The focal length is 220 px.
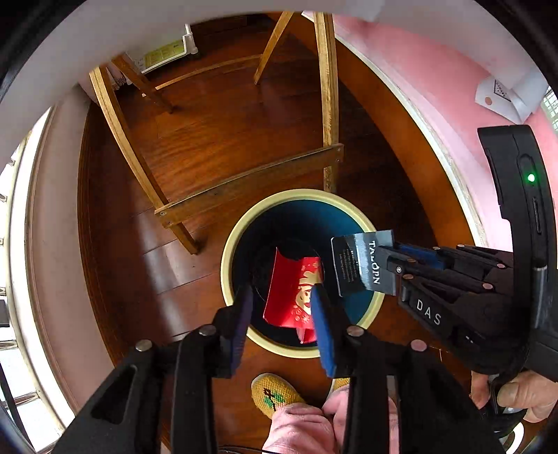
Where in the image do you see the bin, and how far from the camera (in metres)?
[230, 244], 0.285 metres

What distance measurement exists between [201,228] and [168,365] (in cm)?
50.6

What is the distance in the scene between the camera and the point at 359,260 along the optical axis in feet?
0.603

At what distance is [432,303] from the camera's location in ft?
0.245

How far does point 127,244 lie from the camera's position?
0.521m

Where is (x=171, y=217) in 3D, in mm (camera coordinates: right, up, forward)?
(-214, 39, 393)

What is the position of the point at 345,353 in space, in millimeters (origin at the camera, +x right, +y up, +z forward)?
(26, -46, 72)

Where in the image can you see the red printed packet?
(293, 290)

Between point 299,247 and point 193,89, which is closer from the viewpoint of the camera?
point 299,247

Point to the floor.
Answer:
(223, 140)

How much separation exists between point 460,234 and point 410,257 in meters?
0.347

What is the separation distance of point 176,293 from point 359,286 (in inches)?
19.03

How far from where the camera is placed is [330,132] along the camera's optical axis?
0.406 metres

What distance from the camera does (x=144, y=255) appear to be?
0.520m

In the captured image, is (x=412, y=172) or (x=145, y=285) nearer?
(x=412, y=172)

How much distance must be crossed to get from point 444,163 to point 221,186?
0.441 m

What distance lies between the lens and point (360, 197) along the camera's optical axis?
57.9cm

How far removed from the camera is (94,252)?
0.482 metres

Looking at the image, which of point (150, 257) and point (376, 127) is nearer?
point (150, 257)

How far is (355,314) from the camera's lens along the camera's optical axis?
0.304m
